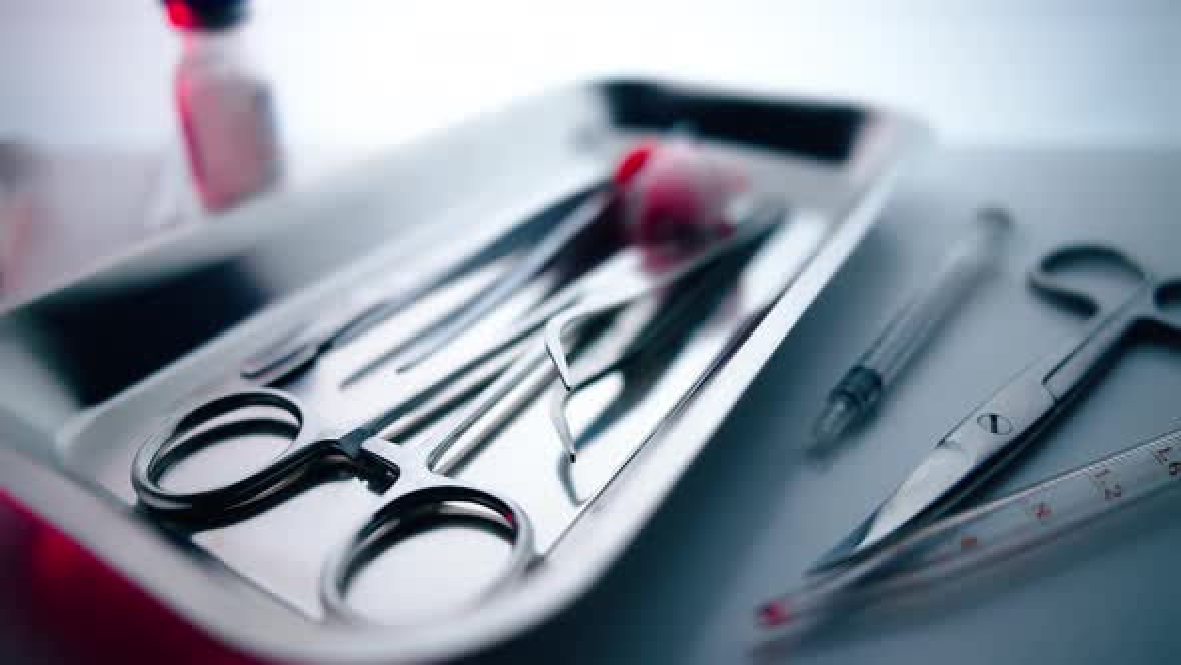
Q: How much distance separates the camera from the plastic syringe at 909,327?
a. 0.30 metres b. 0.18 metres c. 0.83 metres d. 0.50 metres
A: a
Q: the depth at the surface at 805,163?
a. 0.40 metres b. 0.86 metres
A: a
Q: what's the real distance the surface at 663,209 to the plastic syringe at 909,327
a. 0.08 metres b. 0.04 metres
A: a
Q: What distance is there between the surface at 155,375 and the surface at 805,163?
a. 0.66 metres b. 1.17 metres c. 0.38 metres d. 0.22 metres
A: d
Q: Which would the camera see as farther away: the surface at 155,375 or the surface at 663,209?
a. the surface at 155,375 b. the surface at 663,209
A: b
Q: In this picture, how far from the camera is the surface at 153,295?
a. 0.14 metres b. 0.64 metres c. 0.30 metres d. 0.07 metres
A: c
